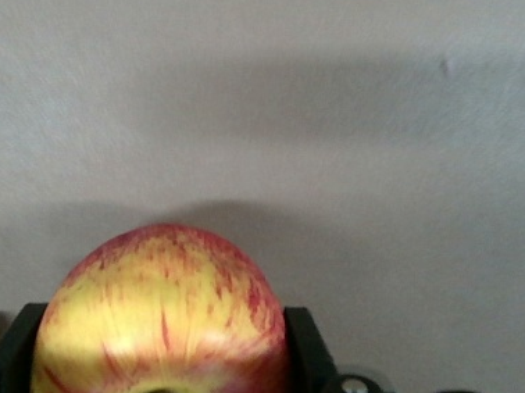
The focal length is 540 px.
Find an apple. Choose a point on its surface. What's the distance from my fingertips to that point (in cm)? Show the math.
Where the fingertips would meet: pixel (166, 346), depth ≈ 16.4 cm
Apple: pixel (160, 360), depth ≈ 11.6 cm
Ahead = object depth − fingertip depth = 11.6 − 16.4 = -4.8 cm
Right of the fingertips ≈ 0.2 cm
Down from the fingertips ≈ -1.5 cm
Distance = √(ahead² + right² + down²) = √((-4.8)² + 0.2² + (-1.5)²) = 5.0 cm
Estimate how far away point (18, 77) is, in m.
0.20
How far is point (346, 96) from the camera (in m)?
0.20
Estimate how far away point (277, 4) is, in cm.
19.5
